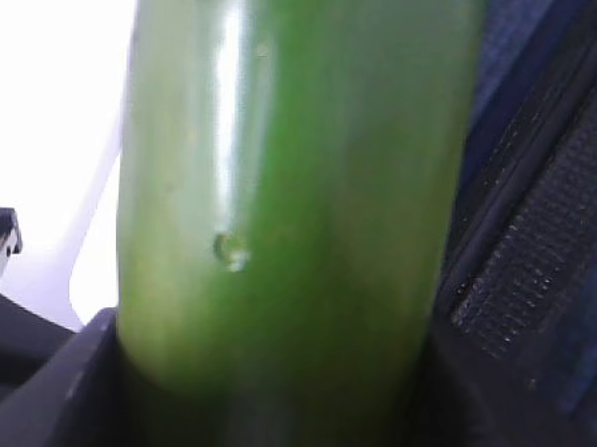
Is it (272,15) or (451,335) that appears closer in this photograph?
(272,15)

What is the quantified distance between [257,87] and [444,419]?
5.3cm

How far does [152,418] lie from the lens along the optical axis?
0.308 feet

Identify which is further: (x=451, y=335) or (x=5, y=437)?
(x=451, y=335)

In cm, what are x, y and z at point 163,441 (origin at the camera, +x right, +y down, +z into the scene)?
(-1.9, 3.1, 9.4)

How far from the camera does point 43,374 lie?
90 mm

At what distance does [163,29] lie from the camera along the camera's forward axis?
0.077m

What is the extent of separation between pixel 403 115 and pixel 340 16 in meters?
0.014

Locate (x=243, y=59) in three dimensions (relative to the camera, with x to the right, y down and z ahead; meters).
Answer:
(-0.006, -0.018, 0.072)

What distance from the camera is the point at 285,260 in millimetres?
78

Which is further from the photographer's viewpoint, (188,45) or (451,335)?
(451,335)

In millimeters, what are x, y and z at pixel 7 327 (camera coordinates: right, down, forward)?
(-78, 28, 173)

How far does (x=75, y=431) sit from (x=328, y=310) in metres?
0.034

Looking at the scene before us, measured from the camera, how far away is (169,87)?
0.254 feet

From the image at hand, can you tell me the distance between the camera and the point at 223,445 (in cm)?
8.9

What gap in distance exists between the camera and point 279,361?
83 mm

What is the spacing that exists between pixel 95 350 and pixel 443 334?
0.052 m

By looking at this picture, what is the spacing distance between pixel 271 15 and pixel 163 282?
0.120 ft

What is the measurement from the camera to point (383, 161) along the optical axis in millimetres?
77

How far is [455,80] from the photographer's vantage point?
0.264 feet
